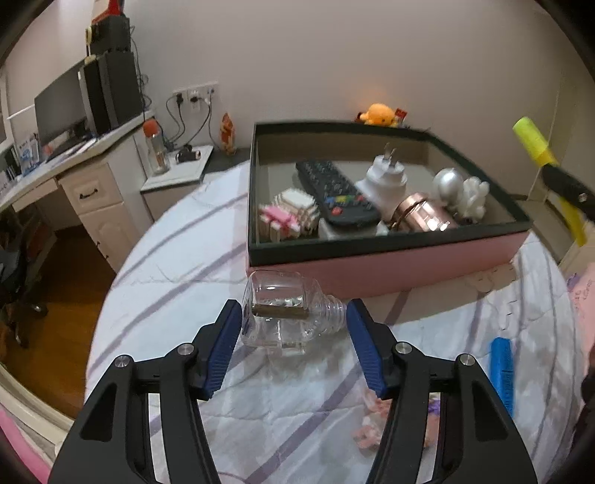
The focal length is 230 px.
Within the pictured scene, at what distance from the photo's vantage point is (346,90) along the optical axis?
3.293 feet

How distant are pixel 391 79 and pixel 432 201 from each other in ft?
4.189

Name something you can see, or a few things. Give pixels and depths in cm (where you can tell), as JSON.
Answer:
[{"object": "bed", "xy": [167, 290], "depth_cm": 15.5}, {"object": "clear glass bottle", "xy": [286, 311]}]

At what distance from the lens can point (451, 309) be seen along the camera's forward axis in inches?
5.55

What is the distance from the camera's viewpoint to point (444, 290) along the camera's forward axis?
15.4 centimetres

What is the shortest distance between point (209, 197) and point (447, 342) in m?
0.266

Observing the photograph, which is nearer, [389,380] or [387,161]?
[389,380]

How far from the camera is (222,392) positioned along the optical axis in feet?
0.349

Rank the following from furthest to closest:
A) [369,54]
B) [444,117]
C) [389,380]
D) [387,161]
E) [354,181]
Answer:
1. [444,117]
2. [369,54]
3. [354,181]
4. [387,161]
5. [389,380]

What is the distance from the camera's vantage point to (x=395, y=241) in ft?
0.393

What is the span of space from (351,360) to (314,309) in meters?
0.047

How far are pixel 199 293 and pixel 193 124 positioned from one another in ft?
3.876

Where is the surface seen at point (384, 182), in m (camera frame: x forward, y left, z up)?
(0.178, -0.078, 0.052)

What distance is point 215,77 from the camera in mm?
873

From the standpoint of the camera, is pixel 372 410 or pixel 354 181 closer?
pixel 372 410

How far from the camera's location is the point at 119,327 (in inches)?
5.05

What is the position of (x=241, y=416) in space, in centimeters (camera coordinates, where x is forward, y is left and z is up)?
(9.7, 2.7, -9.3)

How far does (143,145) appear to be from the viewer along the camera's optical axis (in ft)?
2.664
